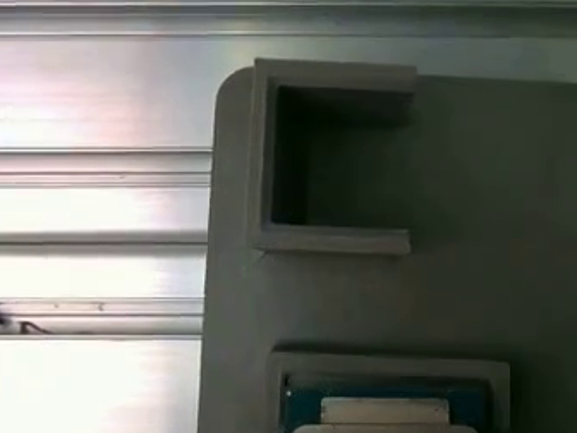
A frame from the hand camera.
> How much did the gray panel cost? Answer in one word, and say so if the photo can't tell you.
Unknown
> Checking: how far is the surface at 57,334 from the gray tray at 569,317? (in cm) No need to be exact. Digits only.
13
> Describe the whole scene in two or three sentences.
A dark gray panel with a rounded corner fills the right side of the view, with a raised three-sided frame near its top. Lower down is another raised gray frame holding something teal with pale, cream-colored pieces on it. Behind the panel on the left is a shiny, silvery surface with horizontal ridges.
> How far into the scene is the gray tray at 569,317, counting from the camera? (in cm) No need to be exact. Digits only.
17
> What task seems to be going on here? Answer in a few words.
Unclear, possibly placing parts in a fixture
